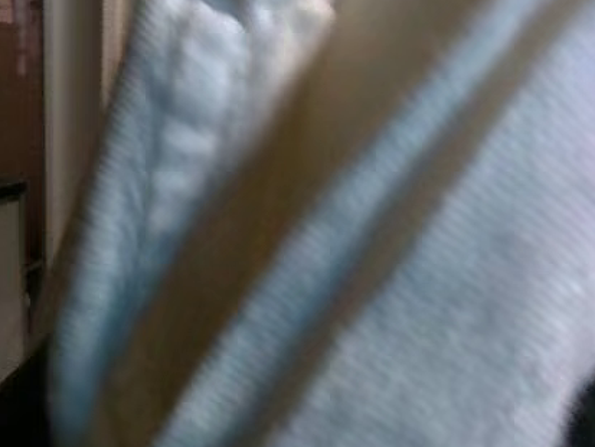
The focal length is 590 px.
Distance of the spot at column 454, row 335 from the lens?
0.056 metres.
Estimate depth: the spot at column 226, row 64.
0.067 metres.
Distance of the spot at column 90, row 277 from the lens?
0.060 metres.
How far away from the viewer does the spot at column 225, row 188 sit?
0.066 metres.
